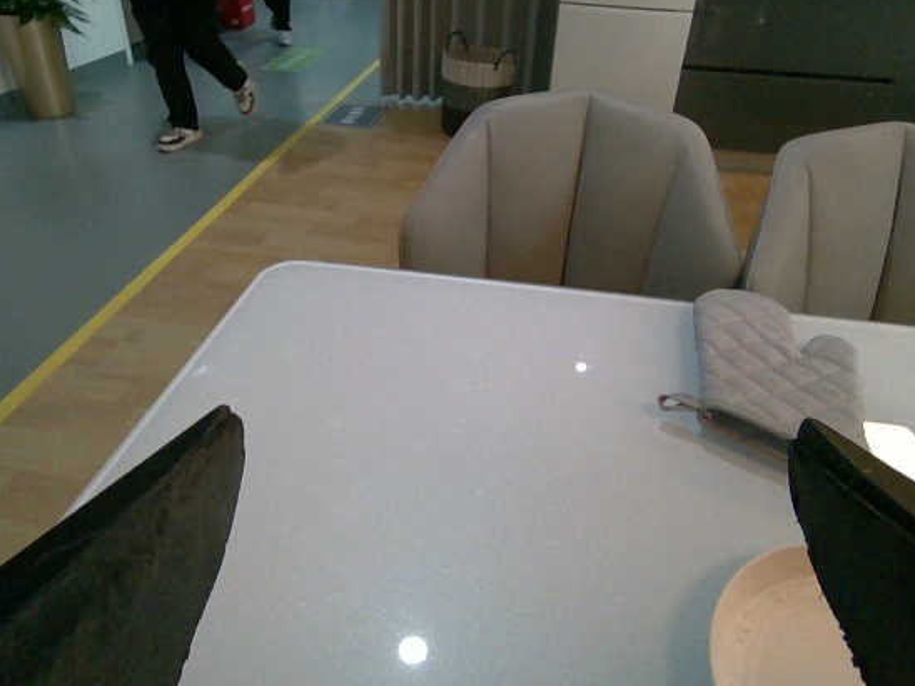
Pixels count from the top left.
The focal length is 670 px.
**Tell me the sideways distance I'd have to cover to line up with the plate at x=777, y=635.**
right by 203 mm

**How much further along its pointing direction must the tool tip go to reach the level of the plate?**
around 182 mm

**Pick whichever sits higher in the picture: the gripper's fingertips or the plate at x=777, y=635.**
the gripper's fingertips

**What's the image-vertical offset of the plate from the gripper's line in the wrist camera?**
down by 335 mm

